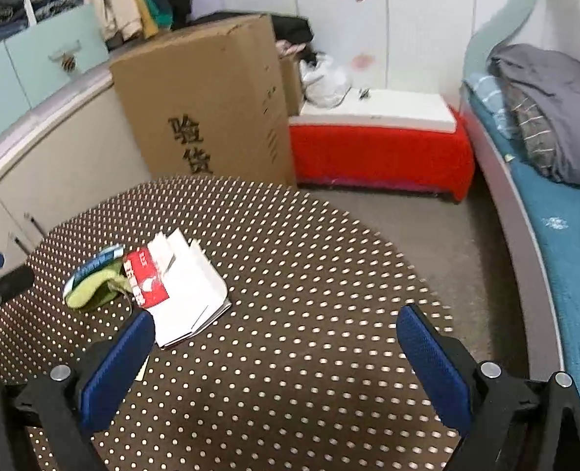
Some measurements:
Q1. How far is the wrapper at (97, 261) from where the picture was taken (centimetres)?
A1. 27.5 cm.

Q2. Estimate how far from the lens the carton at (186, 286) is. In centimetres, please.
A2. 24.9 cm.

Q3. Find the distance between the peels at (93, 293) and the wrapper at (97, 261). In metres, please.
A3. 0.044 m.

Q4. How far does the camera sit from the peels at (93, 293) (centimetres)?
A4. 24.6 cm.

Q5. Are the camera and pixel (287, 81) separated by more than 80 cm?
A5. Yes.

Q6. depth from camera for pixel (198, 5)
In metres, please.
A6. 1.033 m.

